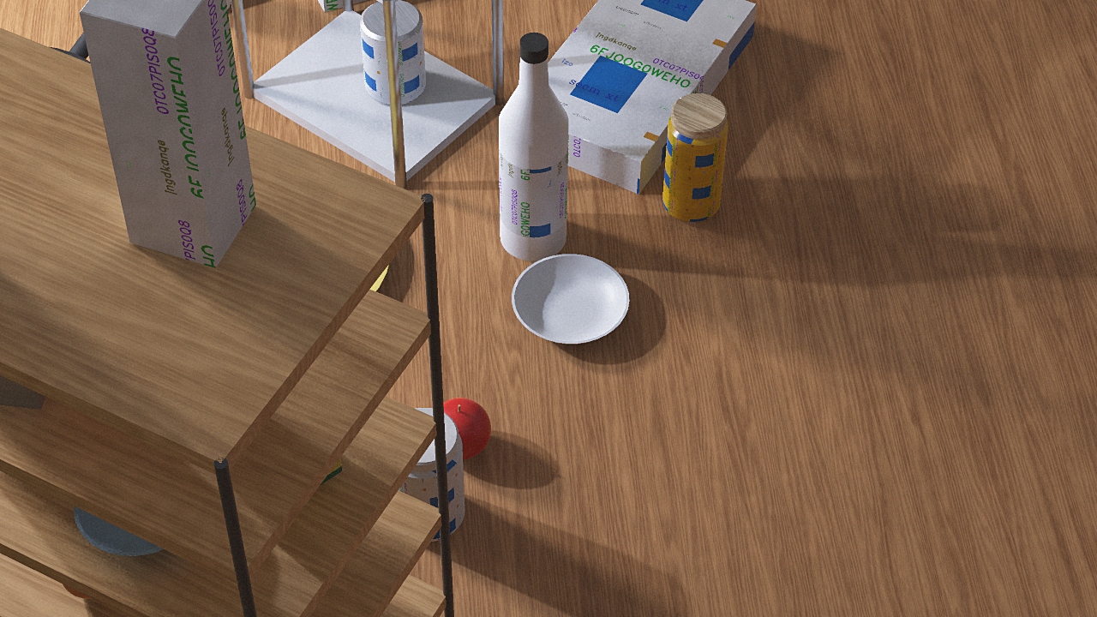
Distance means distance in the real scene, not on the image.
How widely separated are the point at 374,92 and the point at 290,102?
0.341 feet

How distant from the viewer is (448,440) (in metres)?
2.017

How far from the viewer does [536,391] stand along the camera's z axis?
7.316 feet

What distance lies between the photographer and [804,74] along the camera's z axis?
100.44 inches

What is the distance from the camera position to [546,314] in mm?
2295

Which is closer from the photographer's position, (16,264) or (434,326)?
(16,264)

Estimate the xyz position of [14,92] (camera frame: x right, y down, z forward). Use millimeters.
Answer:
(-401, -163, 1553)

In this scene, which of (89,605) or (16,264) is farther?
(89,605)

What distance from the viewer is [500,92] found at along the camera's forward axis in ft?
8.189

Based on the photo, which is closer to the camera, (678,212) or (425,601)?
(425,601)

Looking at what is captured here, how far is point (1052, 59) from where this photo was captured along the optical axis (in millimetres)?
2573

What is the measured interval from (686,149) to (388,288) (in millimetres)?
368

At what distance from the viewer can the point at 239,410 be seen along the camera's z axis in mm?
1361

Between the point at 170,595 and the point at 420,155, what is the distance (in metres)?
0.956

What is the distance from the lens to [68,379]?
137.7 centimetres

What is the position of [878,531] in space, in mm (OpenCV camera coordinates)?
(339, 229, 2116)

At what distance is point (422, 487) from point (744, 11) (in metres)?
0.834
